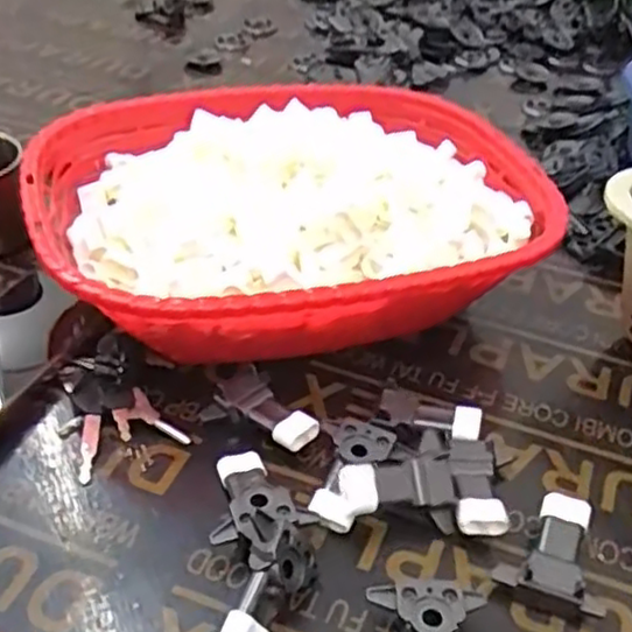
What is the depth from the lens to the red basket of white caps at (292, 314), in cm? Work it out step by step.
Edge pixels: (31, 242), (563, 198)
Real size across the line of sight ~ 38.4 cm
Size in the image = sqrt((563 - 31)**2 + (242 - 198)**2) = 534 px
Focal length ~ 800 px
Depth = focal length * real size / size in the image = 800 * 38.4 / 534 = 57.5 cm
